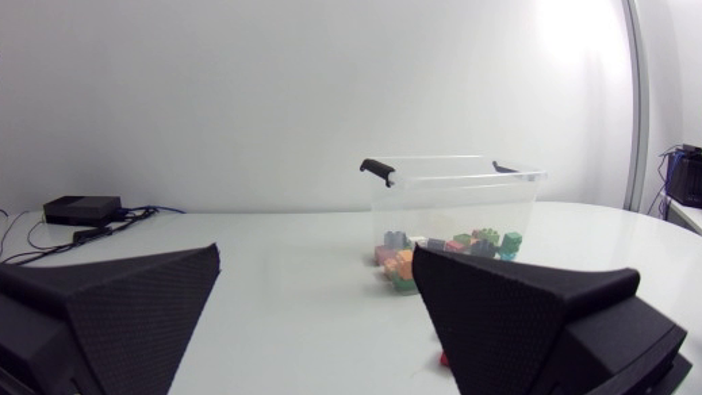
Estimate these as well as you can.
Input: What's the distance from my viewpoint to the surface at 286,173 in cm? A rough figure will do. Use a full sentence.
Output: Along the camera's viewing axis, the surface at 286,173 is 78 cm out.
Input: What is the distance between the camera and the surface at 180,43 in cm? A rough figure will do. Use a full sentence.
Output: From the lens, the surface at 180,43 is about 64 cm away.
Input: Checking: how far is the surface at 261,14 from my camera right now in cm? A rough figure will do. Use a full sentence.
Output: Relative to the camera, the surface at 261,14 sits at a depth of 66 cm.
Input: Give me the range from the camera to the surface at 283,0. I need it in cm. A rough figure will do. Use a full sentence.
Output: The surface at 283,0 lies at roughly 66 cm from the camera.
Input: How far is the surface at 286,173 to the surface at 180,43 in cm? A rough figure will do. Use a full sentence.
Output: Measured in 3D, the distance from the surface at 286,173 to the surface at 180,43 is 46 cm.
